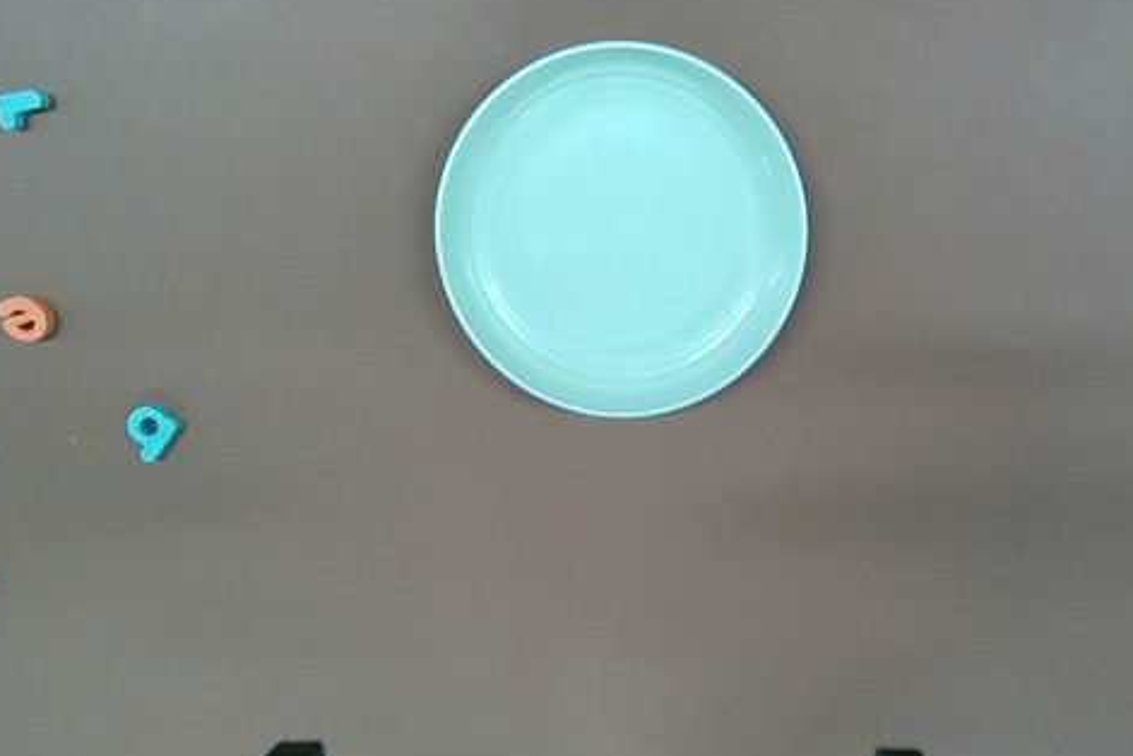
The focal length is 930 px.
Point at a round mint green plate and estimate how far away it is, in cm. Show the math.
Pixel: (624, 215)
Edges: (621, 42), (621, 415)
Apparent span = 415 − 42 = 373 px
True span ≈ 19.8 cm
Distance from the camera = focal length × true span ÷ apparent span = 930 × 19.8 ÷ 373 = 49.4 cm
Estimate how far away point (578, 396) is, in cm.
53.0
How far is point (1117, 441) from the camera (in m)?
0.570
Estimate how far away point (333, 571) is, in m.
0.581
